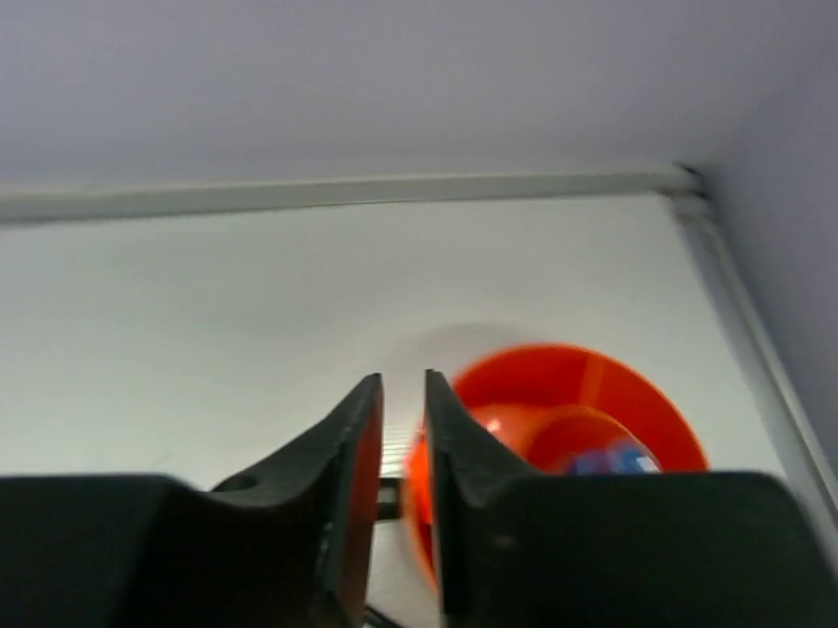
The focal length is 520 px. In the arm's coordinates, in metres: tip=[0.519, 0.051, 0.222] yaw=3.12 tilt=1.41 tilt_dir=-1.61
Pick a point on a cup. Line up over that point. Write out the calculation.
Cup: pixel (629, 393)
Spot straight below the gripper: (385, 507)
Offset right in the image ≈ 0.125 m
Offset up in the image ≈ 0.044 m
Image right, in the arm's axes = (cos(yaw), sin(yaw)) = (cos(3.12), sin(3.12)) = (-1.000, 0.022)
Image up, in the arm's axes = (-sin(yaw), cos(yaw)) = (-0.022, -1.000)
Move = offset right * image right + offset up * image up = 0.125 * (-1.000, 0.022) + 0.044 * (-0.022, -1.000) = (-0.126, -0.041) m
Goal = tip + move = (0.519, 0.051) + (-0.126, -0.041) = (0.393, 0.010) m
Distance to move = sqrt((-0.126)^2 + (-0.041)^2) = 0.133 m
Lined up already (within 0.02 m)? 0.133 >= 0.02, so no
